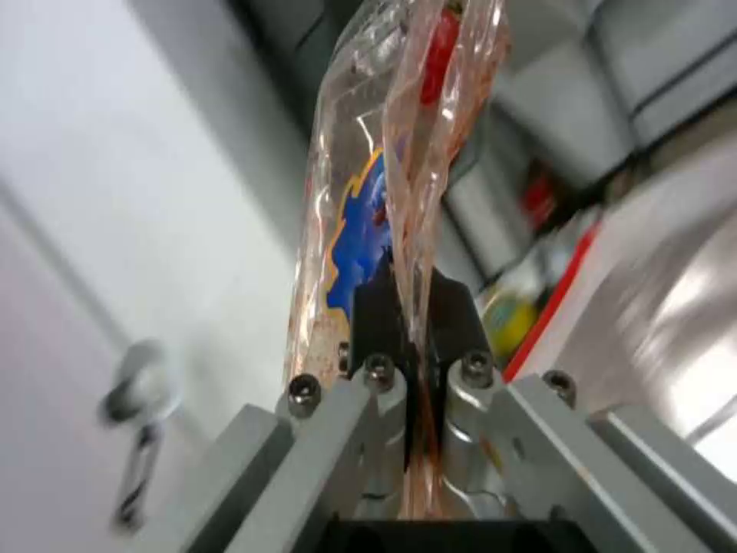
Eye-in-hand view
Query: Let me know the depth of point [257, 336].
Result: roughly 31.0 inches
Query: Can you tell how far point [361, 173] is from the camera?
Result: roughly 5.2 inches
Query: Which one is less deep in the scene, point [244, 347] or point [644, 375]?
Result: point [644, 375]
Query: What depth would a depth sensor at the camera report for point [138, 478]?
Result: roughly 32.1 inches
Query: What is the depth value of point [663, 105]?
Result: roughly 87.9 inches
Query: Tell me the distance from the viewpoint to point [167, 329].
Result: roughly 33.7 inches
